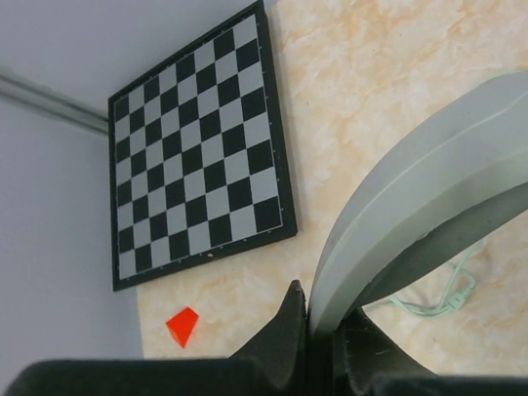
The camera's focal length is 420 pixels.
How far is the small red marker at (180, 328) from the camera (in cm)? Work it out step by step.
Real size ≈ 4.7 cm
Edges: (172, 337), (197, 313)
Apparent size = √((197 − 172)² + (337 − 313)²) = 35 px
Depth = focal length × real size / apparent size = 420 × 4.7 / 35 = 56.4 cm
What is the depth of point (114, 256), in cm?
60.8
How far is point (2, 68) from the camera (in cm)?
57.9
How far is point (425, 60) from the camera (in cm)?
43.2
